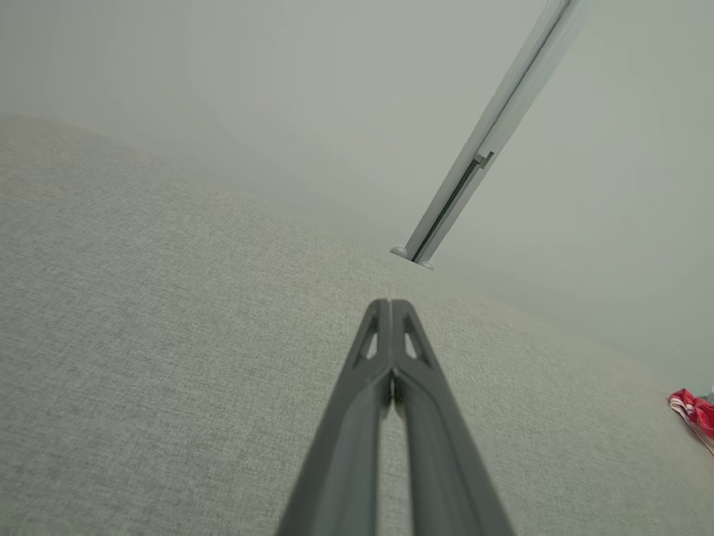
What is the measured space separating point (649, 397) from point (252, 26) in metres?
0.827

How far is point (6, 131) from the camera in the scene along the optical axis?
1.192 ft

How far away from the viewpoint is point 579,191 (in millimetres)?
704

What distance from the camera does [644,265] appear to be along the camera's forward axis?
2.528ft

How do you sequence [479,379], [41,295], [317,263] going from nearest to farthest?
1. [41,295]
2. [479,379]
3. [317,263]

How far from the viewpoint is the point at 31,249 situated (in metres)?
0.246

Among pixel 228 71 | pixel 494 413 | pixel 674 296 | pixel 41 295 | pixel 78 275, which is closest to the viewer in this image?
pixel 41 295

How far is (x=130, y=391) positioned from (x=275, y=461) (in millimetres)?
82

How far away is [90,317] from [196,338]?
0.186 ft

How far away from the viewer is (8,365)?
0.184 metres

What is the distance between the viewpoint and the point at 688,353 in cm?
88.5

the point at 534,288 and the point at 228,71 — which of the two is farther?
the point at 534,288

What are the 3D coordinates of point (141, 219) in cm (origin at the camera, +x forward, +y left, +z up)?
(31.3, 17.0, 3.8)

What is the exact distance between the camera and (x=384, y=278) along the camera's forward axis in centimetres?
39.5

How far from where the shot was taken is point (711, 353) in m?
0.878

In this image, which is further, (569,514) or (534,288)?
(534,288)

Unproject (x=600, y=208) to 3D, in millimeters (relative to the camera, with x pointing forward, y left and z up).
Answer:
(717, -512, 126)

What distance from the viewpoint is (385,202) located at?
0.766m

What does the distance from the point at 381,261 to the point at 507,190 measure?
0.426 m

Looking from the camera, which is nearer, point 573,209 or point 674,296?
point 573,209

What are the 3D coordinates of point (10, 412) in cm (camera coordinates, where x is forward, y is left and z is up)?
(16.9, 15.2, -6.3)

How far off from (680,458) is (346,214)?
0.664 m

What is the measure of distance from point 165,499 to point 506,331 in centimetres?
36.2
